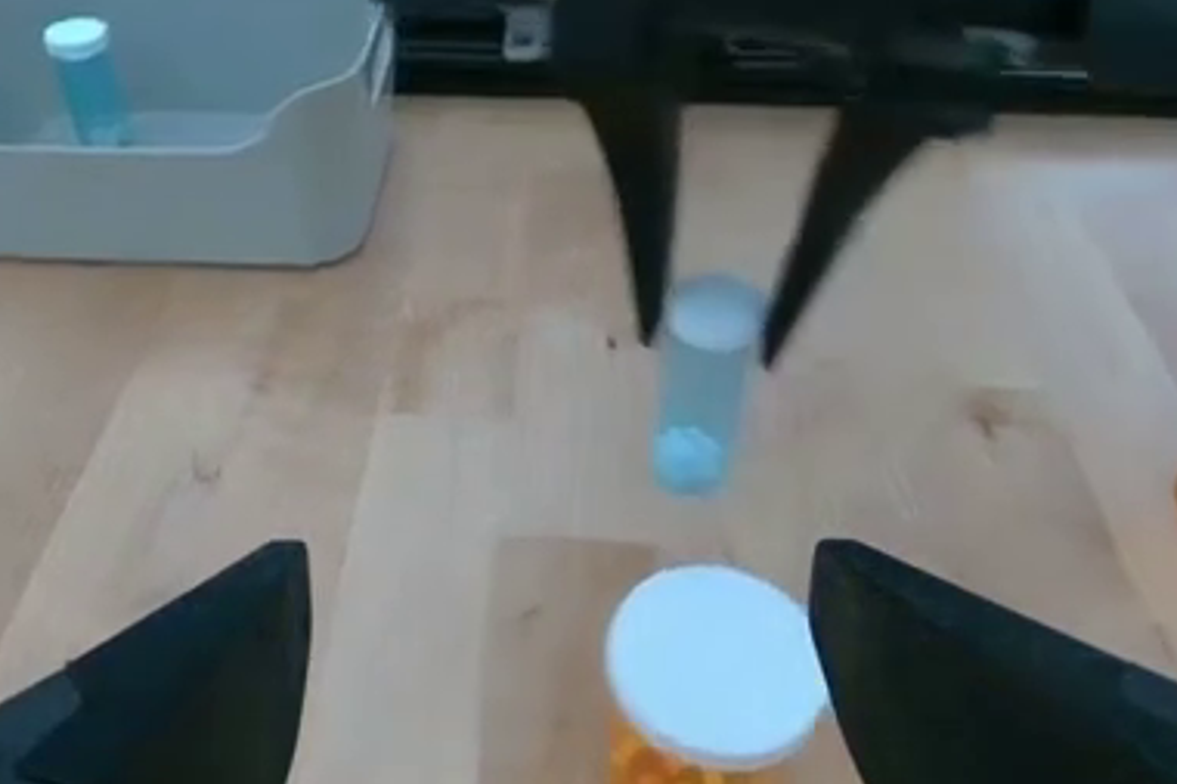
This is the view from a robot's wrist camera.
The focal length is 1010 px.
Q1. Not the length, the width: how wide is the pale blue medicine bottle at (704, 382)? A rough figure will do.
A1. Maybe 2 centimetres.

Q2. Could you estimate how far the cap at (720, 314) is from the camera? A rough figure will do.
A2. I'd estimate 25 centimetres.

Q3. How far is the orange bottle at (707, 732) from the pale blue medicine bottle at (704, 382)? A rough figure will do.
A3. The distance is about 10 centimetres.

